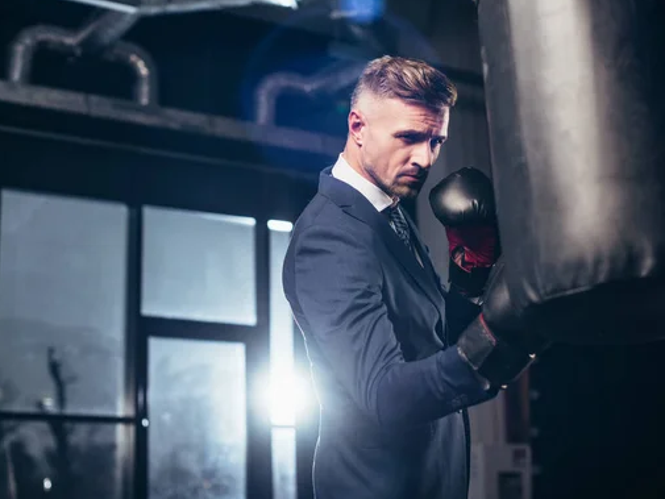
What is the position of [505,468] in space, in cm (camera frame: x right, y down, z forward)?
(98, 125, 561)

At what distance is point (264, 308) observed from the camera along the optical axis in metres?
5.66

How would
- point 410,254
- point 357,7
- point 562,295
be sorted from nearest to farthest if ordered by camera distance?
1. point 562,295
2. point 410,254
3. point 357,7

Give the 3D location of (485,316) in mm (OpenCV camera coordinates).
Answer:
(217, 96, 1398)

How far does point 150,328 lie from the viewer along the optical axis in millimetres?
5258

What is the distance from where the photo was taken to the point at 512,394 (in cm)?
586

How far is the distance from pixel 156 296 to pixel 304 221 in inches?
149

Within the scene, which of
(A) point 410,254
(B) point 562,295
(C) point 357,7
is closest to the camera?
(B) point 562,295

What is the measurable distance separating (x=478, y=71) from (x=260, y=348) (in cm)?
217

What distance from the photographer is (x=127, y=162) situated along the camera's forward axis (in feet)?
17.8

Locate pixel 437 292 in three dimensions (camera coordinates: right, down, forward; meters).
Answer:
(0.18, 0.07, 1.65)

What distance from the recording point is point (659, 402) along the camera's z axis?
5757 millimetres

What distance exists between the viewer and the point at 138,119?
16.9ft

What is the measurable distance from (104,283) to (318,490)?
371cm

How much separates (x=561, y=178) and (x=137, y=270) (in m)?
4.14

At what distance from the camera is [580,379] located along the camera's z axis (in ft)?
19.7

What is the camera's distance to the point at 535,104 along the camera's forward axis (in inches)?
53.9

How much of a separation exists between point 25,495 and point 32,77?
2162 mm

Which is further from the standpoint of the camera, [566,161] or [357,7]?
[357,7]

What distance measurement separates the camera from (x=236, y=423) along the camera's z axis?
537 centimetres

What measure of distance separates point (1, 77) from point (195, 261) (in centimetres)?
141

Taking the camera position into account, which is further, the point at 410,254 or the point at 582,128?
the point at 410,254

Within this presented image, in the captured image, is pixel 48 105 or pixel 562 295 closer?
pixel 562 295
